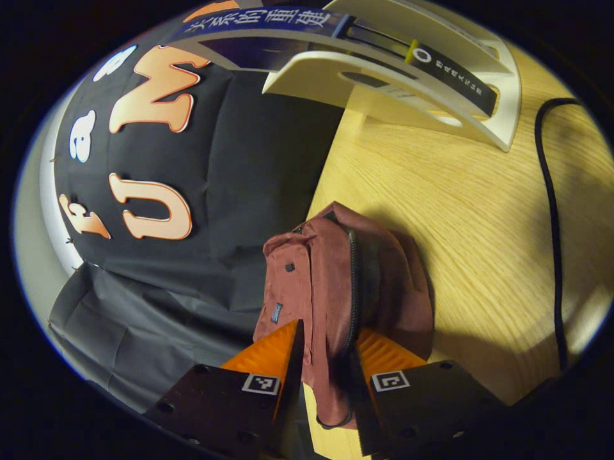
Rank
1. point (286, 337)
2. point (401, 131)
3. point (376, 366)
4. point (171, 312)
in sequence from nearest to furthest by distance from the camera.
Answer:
point (376, 366)
point (286, 337)
point (401, 131)
point (171, 312)

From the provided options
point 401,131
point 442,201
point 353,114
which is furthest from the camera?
point 353,114

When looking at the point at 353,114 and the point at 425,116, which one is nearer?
the point at 425,116

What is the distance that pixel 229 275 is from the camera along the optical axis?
830 mm

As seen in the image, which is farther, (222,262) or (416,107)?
(222,262)

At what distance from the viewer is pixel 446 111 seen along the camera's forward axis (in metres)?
0.085

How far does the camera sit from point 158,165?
18.72 inches

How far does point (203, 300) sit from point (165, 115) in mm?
811

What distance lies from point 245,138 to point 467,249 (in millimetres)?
571

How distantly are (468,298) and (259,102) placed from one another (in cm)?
61.3

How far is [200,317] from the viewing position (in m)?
0.728

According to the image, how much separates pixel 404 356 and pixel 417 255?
111 millimetres

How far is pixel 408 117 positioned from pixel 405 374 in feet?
0.761

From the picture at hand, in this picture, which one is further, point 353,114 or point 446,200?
point 353,114

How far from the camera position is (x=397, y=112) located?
154 mm

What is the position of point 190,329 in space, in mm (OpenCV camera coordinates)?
(-491, 462, 659)

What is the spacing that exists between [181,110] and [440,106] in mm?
587

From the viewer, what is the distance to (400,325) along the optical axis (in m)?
0.128

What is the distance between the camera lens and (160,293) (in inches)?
29.24

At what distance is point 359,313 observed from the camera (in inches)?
4.46

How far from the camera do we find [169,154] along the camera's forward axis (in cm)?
46.4

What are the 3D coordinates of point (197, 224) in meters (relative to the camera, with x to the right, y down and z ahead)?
(-0.398, -0.025, 0.668)

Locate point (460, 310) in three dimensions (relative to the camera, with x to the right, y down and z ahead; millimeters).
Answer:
(114, 68, 109)
